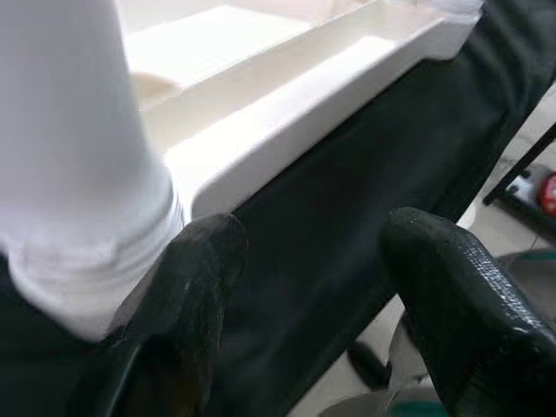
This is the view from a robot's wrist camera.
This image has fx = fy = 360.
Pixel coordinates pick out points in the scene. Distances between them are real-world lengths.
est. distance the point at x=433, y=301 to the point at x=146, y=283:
5.7cm
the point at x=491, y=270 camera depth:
6.4cm
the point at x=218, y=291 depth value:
7.5cm
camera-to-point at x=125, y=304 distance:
6.7cm
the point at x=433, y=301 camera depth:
7.2cm
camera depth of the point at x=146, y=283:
6.7cm
